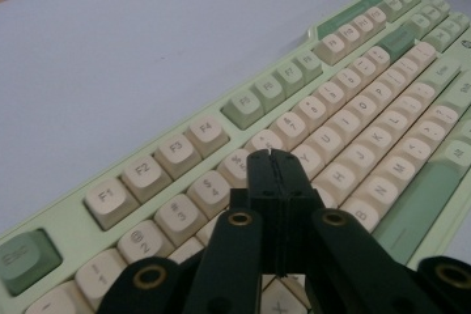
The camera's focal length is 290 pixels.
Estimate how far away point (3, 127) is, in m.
0.191
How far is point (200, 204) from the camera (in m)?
0.129
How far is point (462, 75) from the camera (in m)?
0.196
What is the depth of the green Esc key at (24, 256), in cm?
11.5
